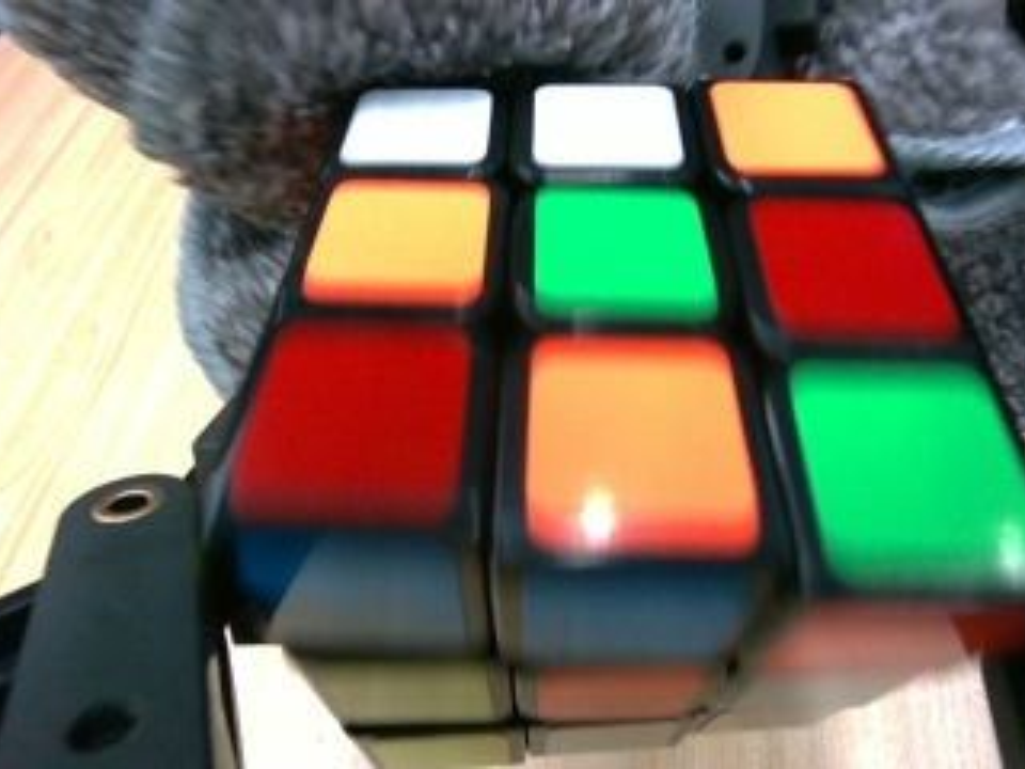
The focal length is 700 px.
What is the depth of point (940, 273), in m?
0.070
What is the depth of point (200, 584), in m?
0.065
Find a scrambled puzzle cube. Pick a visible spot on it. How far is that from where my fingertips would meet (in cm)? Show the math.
Where the fingertips would meet: pixel (588, 424), depth ≈ 11.2 cm
Scrambled puzzle cube: pixel (635, 504), depth ≈ 5.9 cm
Forward = object depth - fingertip depth = 5.9 - 11.2 = -5.3 cm
Right of the fingertips ≈ -0.1 cm
Down from the fingertips ≈ 0.4 cm
Distance = sqrt(forward^2 + right^2 + down^2) = sqrt((-5.3)^2 + (-0.1)^2 + 0.4^2) = 5.3 cm
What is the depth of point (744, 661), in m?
0.070
